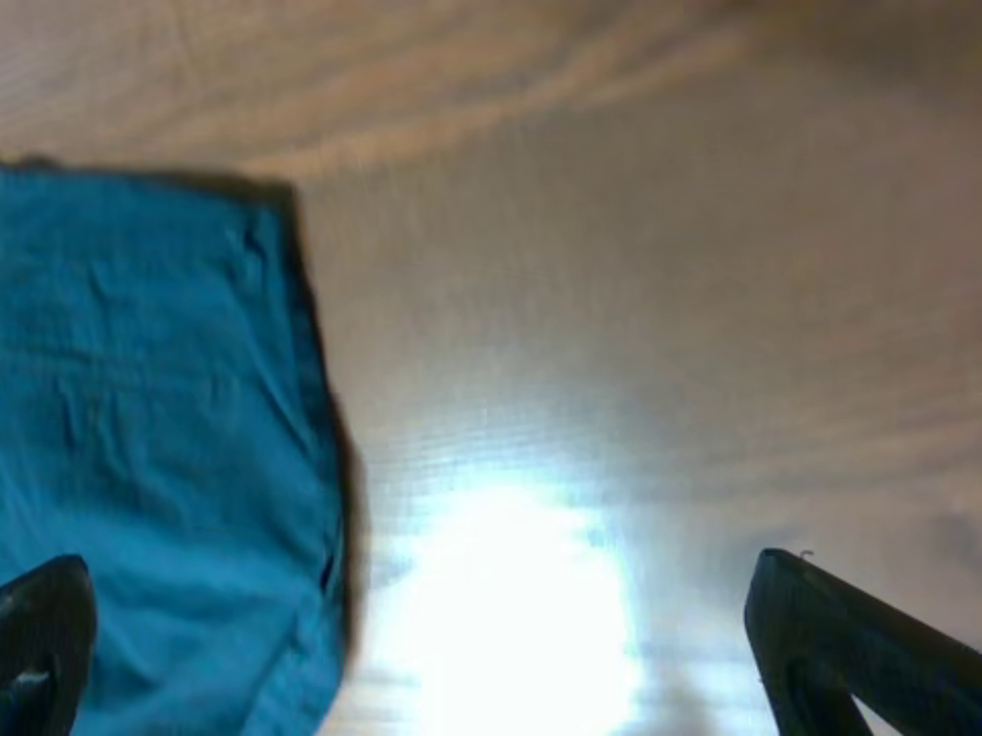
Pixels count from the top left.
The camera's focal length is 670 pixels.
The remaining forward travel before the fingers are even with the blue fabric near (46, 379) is 10 inches.
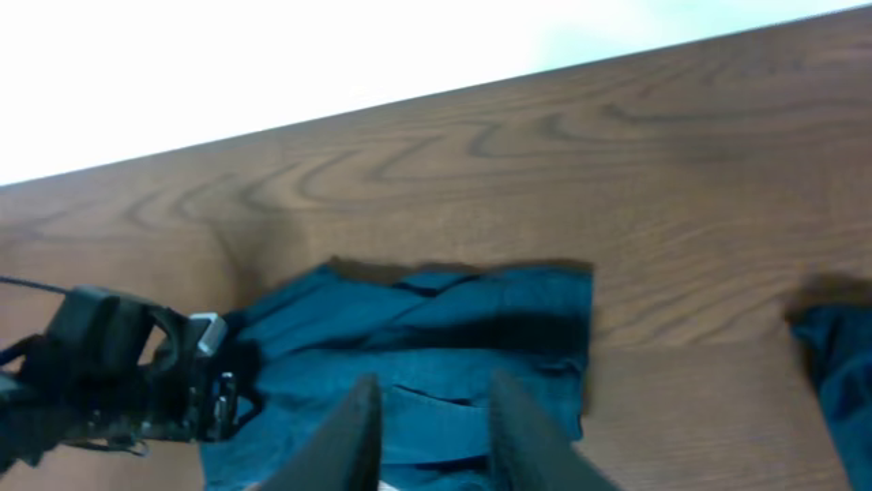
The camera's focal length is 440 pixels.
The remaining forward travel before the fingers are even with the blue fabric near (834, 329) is 9 inches.
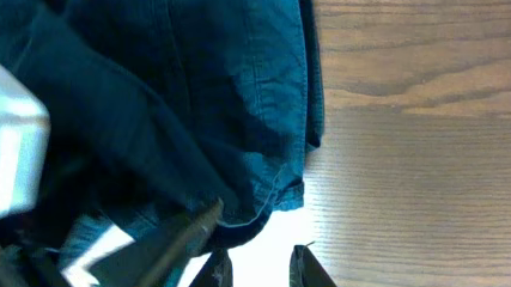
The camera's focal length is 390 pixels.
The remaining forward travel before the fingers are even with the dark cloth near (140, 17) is 10 inches.
